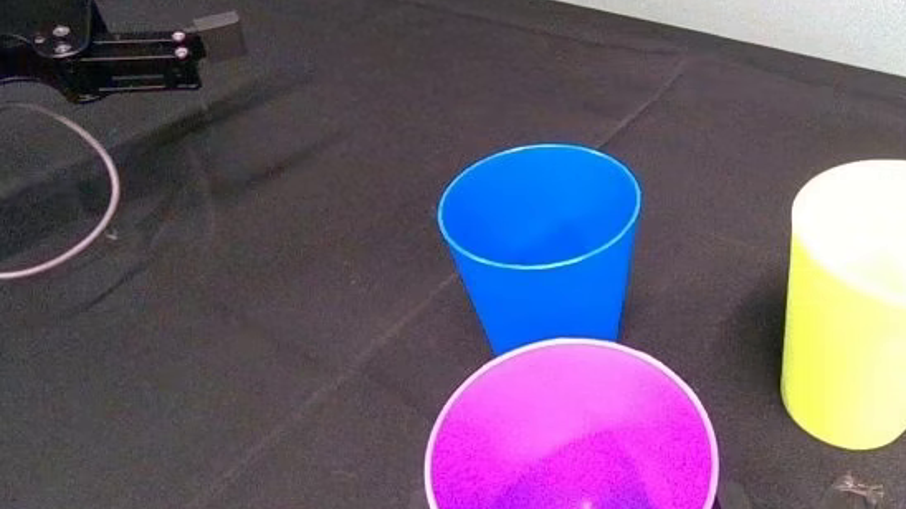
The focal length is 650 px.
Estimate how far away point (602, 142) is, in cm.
37.1
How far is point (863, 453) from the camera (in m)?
0.222
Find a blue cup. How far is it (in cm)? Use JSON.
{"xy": [538, 220], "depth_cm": 24.7}
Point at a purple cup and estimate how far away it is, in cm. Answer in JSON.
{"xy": [571, 451], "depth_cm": 18.2}
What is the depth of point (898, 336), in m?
0.169
